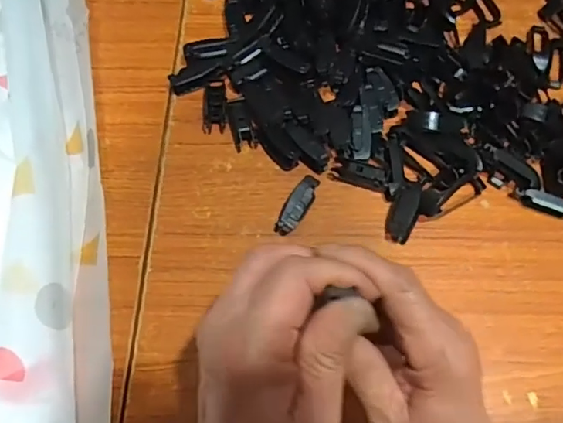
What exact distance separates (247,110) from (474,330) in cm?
24.8

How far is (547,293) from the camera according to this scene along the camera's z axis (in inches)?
14.82

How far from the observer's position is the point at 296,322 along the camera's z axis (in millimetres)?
226

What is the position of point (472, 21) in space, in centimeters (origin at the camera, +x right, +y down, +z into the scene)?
(18.2, -18.1, 47.8)

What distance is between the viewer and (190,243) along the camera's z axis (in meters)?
0.40

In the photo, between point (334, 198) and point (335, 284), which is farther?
point (334, 198)

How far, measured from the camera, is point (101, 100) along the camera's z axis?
17.84 inches

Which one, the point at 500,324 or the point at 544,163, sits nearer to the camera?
the point at 500,324

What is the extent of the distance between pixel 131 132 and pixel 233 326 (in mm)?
261

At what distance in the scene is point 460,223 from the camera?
40.2 cm

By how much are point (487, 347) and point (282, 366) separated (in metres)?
0.21

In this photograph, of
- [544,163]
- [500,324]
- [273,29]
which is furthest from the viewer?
[273,29]

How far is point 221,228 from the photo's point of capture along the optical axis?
1.321 ft

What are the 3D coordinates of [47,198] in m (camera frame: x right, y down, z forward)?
(-0.170, -0.010, 0.376)

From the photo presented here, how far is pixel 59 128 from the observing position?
0.42 m

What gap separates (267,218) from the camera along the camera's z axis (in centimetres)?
40.6

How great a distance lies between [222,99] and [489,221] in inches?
9.62

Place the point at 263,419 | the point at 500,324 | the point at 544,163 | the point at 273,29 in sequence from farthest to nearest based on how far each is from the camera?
1. the point at 273,29
2. the point at 544,163
3. the point at 500,324
4. the point at 263,419

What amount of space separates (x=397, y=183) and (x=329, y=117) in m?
0.08

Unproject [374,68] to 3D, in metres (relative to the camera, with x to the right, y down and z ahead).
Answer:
(0.081, -0.125, 0.442)

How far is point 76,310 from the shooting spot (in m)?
0.37

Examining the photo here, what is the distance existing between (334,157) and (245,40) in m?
0.14

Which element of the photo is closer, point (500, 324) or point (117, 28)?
point (500, 324)
